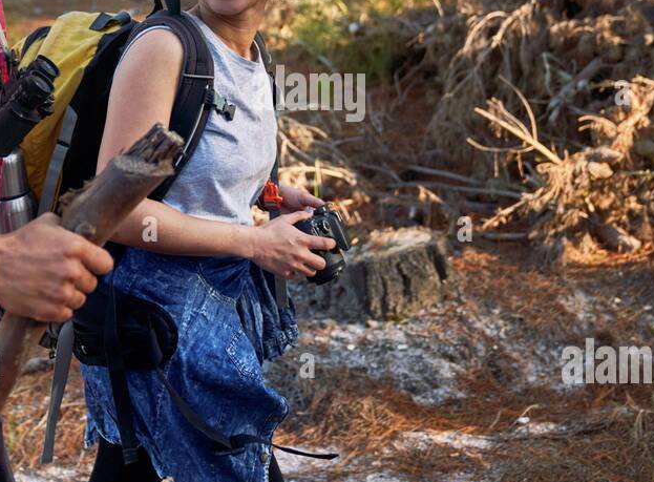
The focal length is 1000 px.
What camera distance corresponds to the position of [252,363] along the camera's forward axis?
2311mm

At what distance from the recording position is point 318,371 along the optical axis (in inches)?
194

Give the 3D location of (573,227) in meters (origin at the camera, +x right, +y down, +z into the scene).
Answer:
(1.49, -0.09, 6.08)

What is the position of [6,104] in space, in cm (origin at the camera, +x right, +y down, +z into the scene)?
(-53, -23, 164)

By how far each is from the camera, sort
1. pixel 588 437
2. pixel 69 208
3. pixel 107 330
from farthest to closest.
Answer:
pixel 588 437
pixel 107 330
pixel 69 208

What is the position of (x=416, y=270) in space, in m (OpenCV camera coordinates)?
(0.47, 0.15, 5.34)

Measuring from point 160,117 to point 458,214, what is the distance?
4508 millimetres

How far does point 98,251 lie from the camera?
1.39 m

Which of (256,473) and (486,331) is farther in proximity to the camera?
(486,331)

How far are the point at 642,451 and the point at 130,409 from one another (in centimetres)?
267

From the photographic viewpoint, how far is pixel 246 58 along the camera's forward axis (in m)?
2.37

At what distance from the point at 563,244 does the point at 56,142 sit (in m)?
4.32

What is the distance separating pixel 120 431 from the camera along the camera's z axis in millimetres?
2297

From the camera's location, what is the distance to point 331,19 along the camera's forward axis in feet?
28.4

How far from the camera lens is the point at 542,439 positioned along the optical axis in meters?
4.46

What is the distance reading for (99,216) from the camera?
1414mm

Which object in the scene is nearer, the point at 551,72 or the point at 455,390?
the point at 455,390

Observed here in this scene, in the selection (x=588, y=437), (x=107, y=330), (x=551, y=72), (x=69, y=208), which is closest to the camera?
(x=69, y=208)

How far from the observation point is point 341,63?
8102mm

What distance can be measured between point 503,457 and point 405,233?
1623mm

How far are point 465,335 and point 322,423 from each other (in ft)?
3.31

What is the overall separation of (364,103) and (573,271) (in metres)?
2.39

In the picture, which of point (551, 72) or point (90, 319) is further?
point (551, 72)
